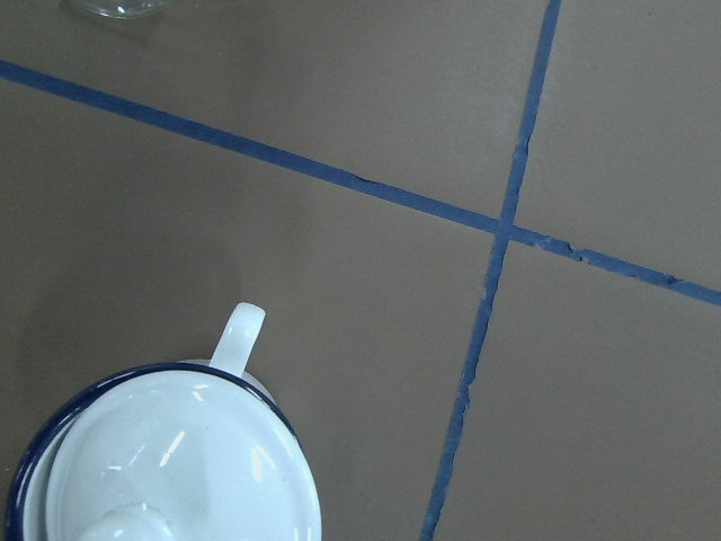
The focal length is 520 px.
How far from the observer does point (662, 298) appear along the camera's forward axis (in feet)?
1.173

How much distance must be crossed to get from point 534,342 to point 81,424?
260 mm

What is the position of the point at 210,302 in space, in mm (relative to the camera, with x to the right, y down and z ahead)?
(-87, 17, 302)

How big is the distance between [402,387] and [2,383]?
8.70 inches

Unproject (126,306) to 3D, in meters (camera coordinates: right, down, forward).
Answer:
(-0.131, 0.018, 0.294)

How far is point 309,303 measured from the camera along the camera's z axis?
313 mm

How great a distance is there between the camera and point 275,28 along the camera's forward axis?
1.054 ft

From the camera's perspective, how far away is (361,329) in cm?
31.8

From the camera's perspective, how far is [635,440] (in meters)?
0.346

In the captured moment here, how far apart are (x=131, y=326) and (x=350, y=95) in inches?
7.46

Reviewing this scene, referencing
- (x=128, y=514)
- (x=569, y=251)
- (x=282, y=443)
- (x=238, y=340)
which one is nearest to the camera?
(x=128, y=514)

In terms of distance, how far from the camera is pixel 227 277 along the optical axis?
30.5 centimetres

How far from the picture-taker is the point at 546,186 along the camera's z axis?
347 mm

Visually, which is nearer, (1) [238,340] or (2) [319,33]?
(1) [238,340]

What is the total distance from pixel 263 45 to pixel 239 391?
22.1 cm

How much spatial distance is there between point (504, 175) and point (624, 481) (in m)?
0.216

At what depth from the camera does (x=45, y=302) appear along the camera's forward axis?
28.6 centimetres

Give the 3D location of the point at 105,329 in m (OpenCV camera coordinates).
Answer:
(-0.142, 0.031, 0.291)

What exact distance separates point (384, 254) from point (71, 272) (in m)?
0.178

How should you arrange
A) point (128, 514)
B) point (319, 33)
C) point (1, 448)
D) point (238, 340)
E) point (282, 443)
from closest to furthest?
1. point (128, 514)
2. point (282, 443)
3. point (238, 340)
4. point (1, 448)
5. point (319, 33)

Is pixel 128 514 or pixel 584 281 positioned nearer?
pixel 128 514

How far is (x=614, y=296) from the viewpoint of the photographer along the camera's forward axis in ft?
1.151

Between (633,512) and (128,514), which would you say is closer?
(128,514)
